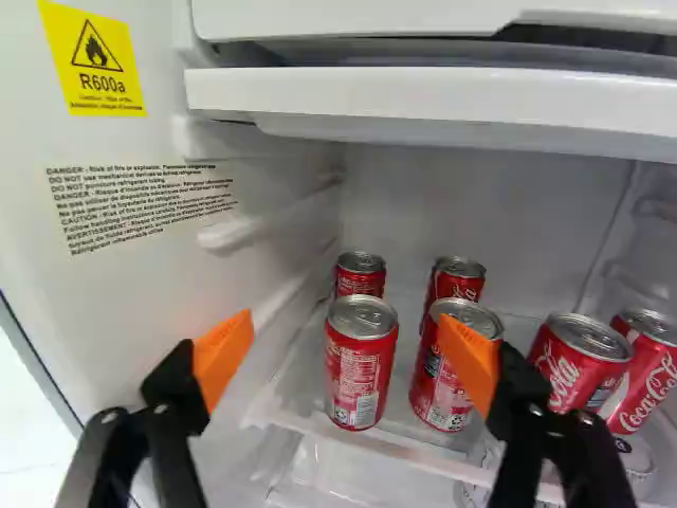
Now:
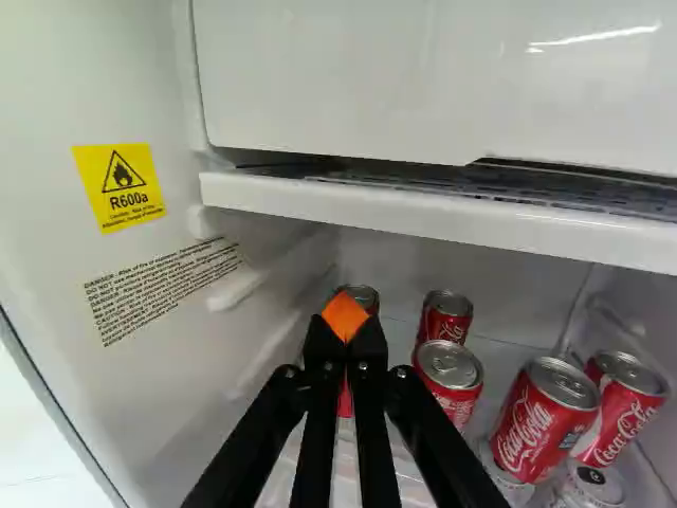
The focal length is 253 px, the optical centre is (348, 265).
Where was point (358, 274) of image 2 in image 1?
[362, 246]
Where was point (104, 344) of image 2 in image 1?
[71, 251]
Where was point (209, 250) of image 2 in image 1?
[199, 177]
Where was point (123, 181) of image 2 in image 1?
[96, 59]
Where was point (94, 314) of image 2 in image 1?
[59, 211]
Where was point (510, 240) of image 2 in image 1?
[552, 114]
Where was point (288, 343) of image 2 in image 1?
[289, 309]
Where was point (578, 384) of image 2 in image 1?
[605, 337]
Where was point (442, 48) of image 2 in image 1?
out of view
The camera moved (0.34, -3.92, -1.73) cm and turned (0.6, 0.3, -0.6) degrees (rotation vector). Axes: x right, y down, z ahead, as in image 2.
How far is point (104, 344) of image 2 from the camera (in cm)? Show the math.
Same point in image 1: (71, 251)
Lens distortion: too large to triangulate
Estimated depth ≈ 10.7 cm
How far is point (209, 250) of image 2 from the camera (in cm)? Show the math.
Same point in image 1: (199, 177)
Lens distortion: small
Corrected for the turn = (199, 177) rotated by (-0.6, -0.3, 0.6) degrees = (199, 178)
Shift in y = 178 - 250 = -72 px
Pixels from centre = 178 - 265 = -87 px
Depth = (focal length × move down - pixels from centre × move ahead) / shift = (253 × (-3.92) - (-87) × (-1.73)) / (-72) = (-991.76 - 150.51) / (-72) = -1142.27 / (-72) = 15.9 cm
